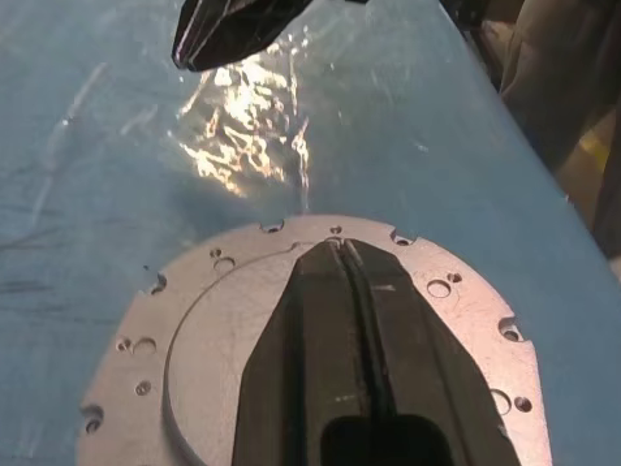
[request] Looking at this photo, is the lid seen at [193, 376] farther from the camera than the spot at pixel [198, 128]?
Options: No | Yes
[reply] No
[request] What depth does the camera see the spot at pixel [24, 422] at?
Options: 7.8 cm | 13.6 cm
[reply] 13.6 cm
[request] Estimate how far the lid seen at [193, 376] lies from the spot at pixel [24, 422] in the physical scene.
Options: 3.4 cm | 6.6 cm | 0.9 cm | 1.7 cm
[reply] 6.6 cm
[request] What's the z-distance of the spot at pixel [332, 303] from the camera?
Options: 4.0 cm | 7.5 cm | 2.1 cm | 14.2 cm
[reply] 7.5 cm
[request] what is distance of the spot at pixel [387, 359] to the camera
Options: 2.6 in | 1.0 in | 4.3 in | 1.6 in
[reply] 2.6 in
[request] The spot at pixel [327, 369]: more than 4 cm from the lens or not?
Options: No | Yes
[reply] Yes
